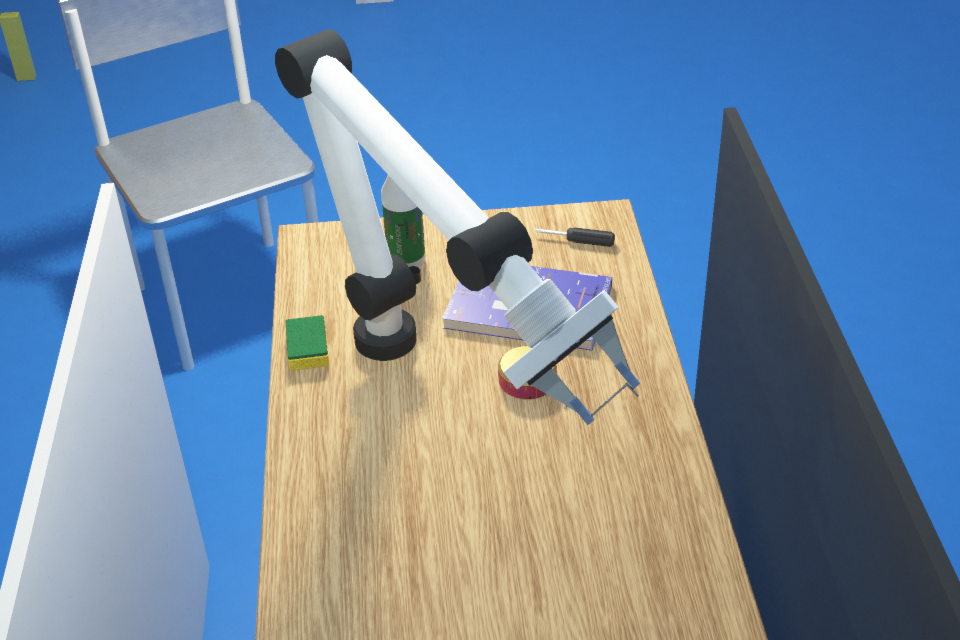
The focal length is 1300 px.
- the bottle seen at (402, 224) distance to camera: 2.05 metres.
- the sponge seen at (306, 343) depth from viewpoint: 1.93 metres.
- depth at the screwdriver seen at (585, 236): 2.14 metres.
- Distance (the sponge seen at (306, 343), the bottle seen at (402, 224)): 0.26 metres.
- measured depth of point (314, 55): 1.73 metres.
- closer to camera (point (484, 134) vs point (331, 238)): Point (331, 238).
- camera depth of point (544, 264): 2.11 metres.
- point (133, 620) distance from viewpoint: 2.05 metres.
